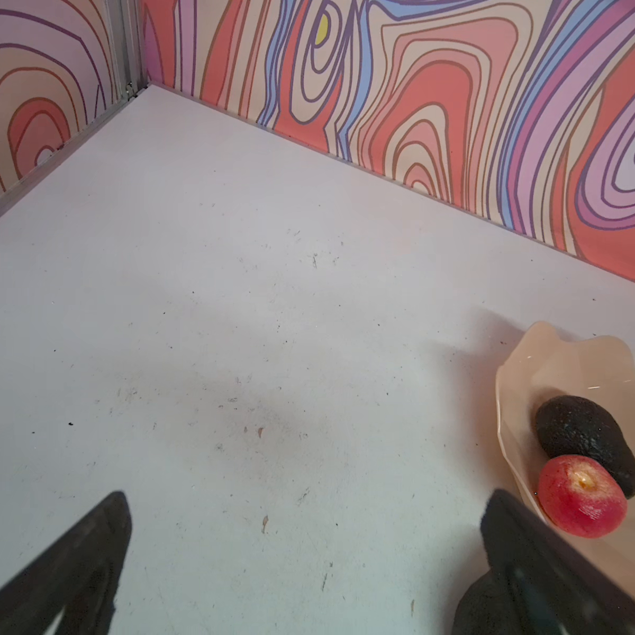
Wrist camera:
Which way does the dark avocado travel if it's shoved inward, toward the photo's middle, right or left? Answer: Left.
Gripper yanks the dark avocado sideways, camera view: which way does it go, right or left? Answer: Left.
